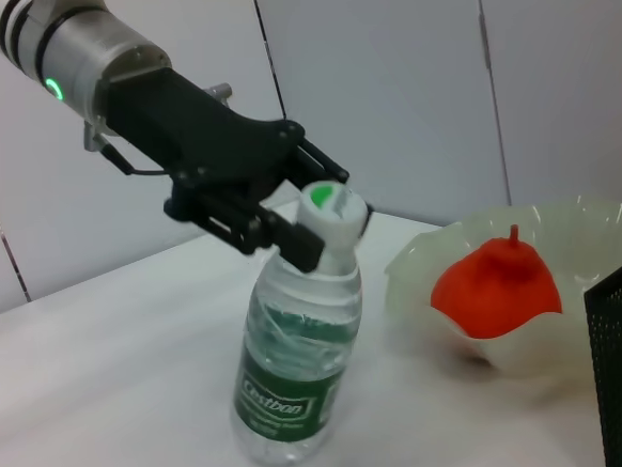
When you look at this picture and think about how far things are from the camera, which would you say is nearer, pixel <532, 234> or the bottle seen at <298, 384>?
It looks like the bottle seen at <298, 384> is nearer.
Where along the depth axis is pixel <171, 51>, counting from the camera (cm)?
It's roughly 84.4 centimetres from the lens.
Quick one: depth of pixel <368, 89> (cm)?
Roughly 74.4 centimetres.
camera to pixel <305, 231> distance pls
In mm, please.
I'd say 300 millimetres.
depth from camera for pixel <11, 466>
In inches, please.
About 18.1 inches.
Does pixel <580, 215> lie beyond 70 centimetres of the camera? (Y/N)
N.
